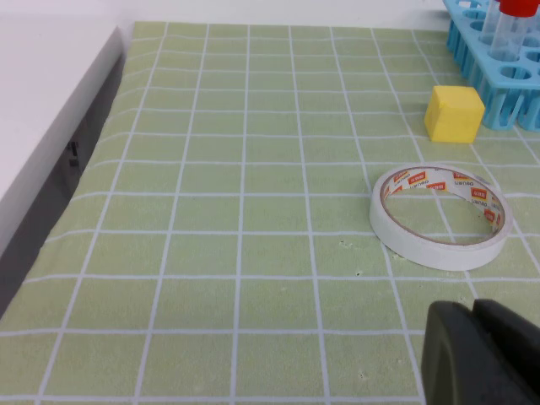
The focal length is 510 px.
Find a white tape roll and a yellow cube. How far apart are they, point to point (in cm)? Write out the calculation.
White tape roll: pixel (440, 216), depth: about 38.2 cm
Yellow cube: pixel (454, 113), depth: about 44.1 cm
Difference in the image plane: about 9.2 cm
Depth difference = 44.1 - 38.2 = 5.9 cm
Distance = sqrt(difference in the image plane^2 + depth difference^2) = sqrt(9.2^2 + 5.9^2) = 10.9 cm
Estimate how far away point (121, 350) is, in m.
0.288
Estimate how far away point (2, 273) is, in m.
0.416
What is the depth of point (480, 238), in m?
0.365
